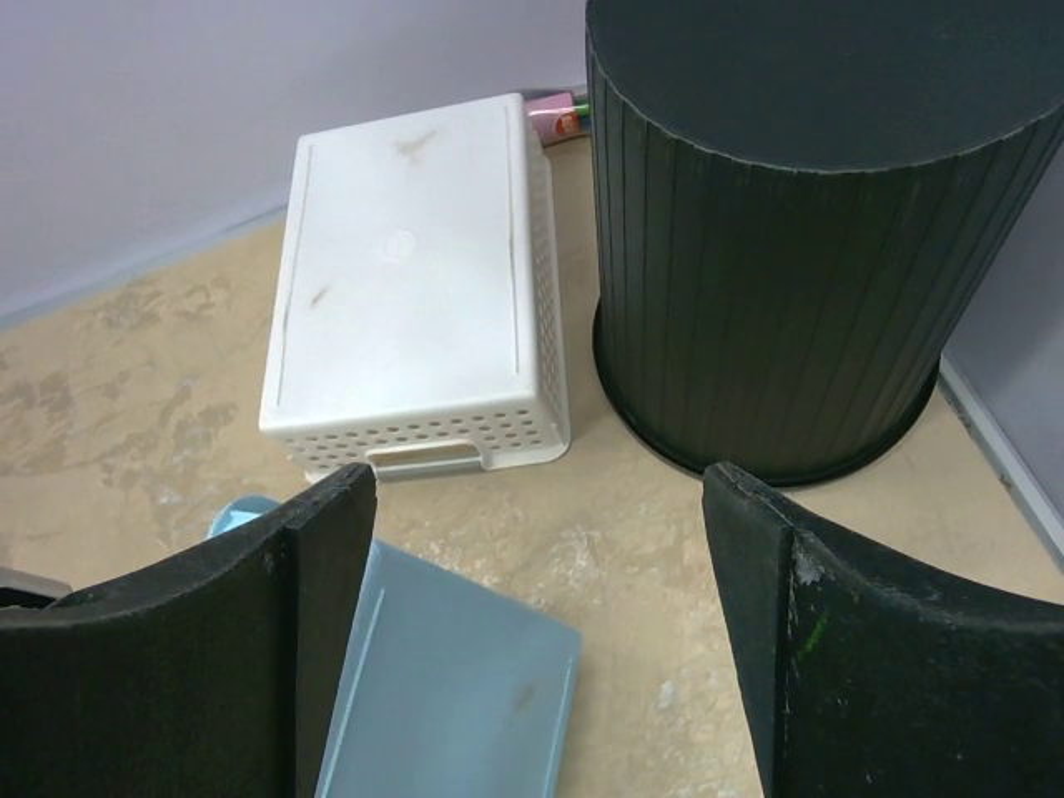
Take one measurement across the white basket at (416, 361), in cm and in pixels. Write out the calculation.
True size ≈ 28.3 cm
Edges: (391, 119), (418, 472)
Size in the image = √((418 − 391)² + (472 − 119)²) = 354 px
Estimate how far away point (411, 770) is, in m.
0.249
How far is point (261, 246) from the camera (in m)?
0.609
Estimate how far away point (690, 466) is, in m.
0.438
